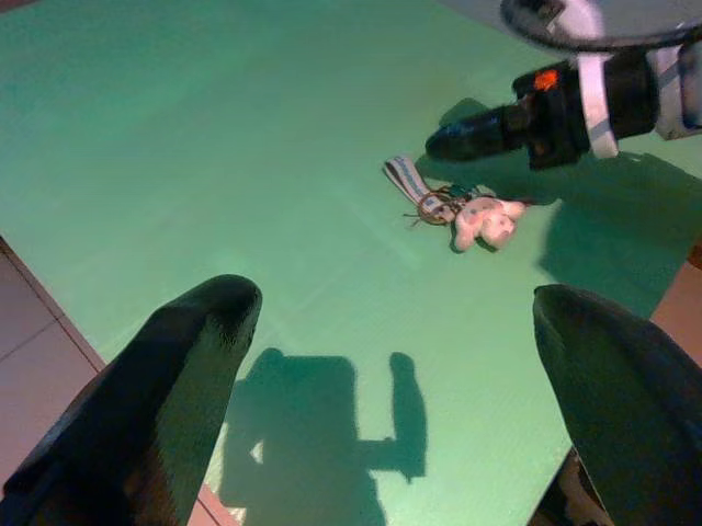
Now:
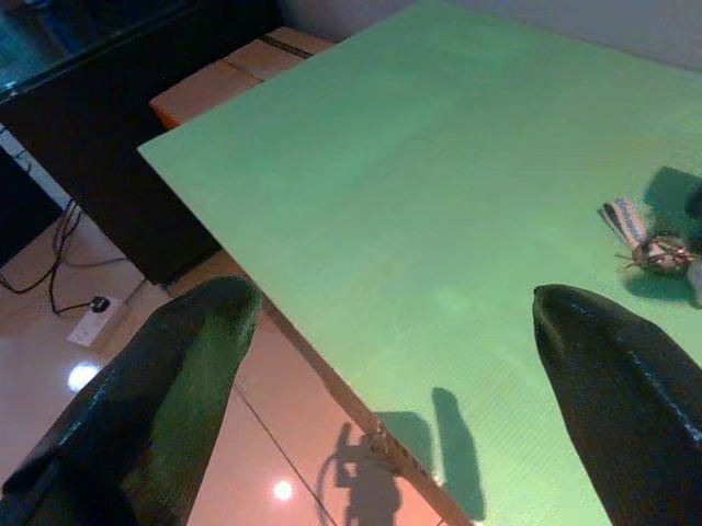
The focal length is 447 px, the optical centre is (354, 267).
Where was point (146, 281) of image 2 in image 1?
out of view
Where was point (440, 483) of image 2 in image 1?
hidden
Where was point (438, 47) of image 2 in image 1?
out of view
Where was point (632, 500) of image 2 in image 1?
on the gripper
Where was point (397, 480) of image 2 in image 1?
hidden
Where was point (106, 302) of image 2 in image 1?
out of view
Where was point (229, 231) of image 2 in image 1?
out of view
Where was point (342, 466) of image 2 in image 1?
hidden
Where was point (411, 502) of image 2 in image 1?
hidden
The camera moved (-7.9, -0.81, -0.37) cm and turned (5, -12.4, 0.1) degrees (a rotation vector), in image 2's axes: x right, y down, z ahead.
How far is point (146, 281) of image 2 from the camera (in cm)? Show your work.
In image 1: out of view, so can't triangulate
Depth: about 103.0 cm
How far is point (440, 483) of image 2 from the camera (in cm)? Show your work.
In image 1: hidden, so can't triangulate
Depth: about 24.4 cm
